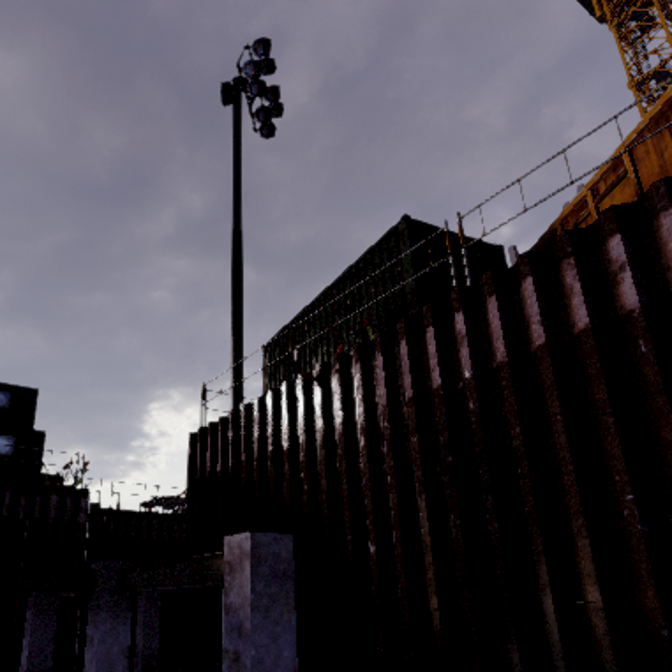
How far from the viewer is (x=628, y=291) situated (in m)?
6.34

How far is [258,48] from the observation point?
17.3m

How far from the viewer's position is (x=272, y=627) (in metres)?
5.90

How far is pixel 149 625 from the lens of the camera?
61.1 ft

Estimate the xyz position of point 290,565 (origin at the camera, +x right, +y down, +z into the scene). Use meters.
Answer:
(-0.56, 2.69, 6.35)

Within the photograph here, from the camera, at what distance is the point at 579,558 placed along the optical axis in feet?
19.6

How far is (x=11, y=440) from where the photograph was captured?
19.8 m

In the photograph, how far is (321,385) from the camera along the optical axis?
985 cm

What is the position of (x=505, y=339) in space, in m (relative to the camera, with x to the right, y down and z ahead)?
(2.00, 0.09, 7.31)

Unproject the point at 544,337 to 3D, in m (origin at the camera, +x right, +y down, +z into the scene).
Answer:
(2.32, 0.07, 6.91)

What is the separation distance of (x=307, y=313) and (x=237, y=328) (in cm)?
212

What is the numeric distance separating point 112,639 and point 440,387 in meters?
7.15

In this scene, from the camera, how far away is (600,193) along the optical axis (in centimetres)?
880

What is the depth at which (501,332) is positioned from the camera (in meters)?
7.35
